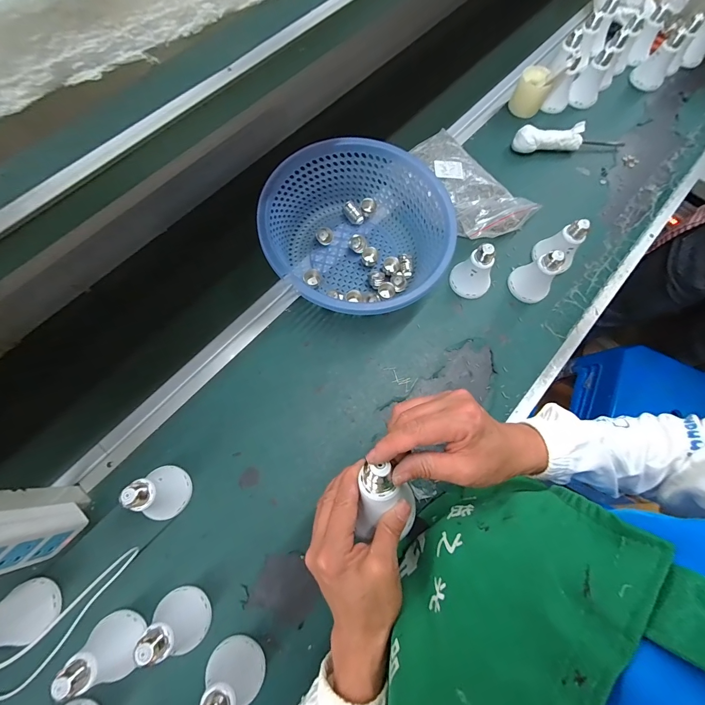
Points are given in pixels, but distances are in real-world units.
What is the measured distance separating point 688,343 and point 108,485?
128.6 centimetres

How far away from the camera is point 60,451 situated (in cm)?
55.8

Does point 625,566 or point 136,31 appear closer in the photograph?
point 136,31

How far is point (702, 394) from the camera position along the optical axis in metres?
0.771

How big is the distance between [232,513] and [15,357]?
1.403 ft

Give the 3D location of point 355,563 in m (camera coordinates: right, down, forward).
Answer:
(0.002, 0.153, 0.249)

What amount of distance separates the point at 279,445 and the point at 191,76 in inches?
30.11

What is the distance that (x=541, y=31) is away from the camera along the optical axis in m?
0.982

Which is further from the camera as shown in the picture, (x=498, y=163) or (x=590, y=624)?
(x=498, y=163)

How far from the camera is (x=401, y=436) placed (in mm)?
248

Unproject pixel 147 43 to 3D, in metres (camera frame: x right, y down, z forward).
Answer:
(-0.087, -0.132, 0.147)

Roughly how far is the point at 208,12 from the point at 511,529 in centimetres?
32.8

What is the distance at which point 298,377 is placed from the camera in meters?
0.514

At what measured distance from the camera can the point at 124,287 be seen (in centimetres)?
67.8

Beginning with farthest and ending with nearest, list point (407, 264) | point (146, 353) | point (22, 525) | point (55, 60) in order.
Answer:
point (146, 353) > point (407, 264) > point (22, 525) > point (55, 60)

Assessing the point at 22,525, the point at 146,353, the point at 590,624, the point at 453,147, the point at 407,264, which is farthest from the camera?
the point at 146,353

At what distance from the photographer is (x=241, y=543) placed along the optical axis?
17.42 inches

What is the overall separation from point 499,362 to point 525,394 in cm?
5.9

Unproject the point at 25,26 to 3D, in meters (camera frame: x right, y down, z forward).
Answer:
(-0.119, -0.118, 0.125)

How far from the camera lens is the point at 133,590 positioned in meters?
0.419

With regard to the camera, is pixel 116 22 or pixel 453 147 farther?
pixel 453 147

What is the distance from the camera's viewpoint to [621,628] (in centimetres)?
15.0

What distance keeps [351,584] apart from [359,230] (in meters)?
0.516
